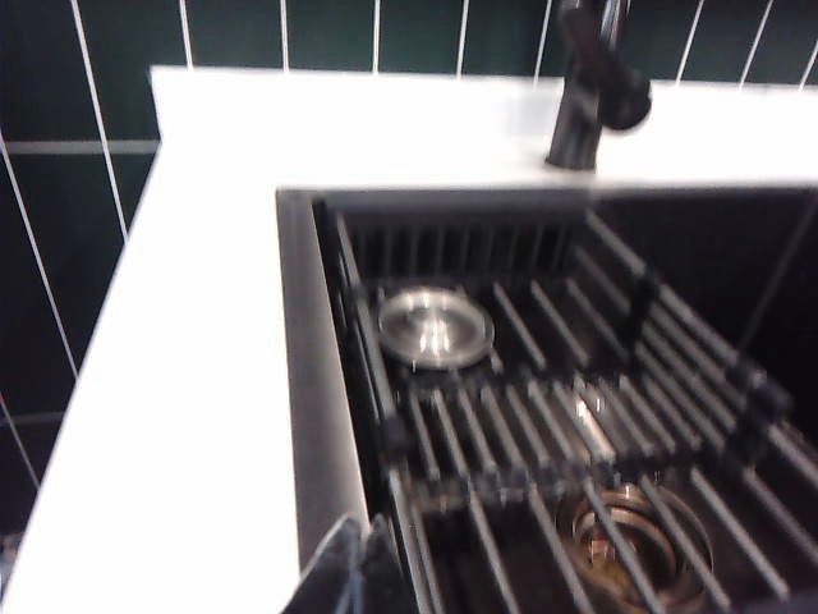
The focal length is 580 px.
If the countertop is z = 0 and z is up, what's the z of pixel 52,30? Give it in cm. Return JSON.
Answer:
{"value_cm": 8.3}
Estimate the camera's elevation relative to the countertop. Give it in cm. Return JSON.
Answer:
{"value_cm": 17.2}
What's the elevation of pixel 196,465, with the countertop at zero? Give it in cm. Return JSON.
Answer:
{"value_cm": 0.0}
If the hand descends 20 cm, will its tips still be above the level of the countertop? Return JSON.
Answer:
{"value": false}
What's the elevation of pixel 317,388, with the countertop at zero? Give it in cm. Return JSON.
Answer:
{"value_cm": 0.0}
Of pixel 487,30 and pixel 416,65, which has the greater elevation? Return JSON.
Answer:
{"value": "pixel 487,30"}
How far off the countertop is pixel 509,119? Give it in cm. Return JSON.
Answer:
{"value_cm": 2.2}
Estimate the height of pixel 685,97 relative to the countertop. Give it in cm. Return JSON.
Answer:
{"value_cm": 4.4}
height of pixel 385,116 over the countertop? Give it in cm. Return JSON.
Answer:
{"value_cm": 2.2}
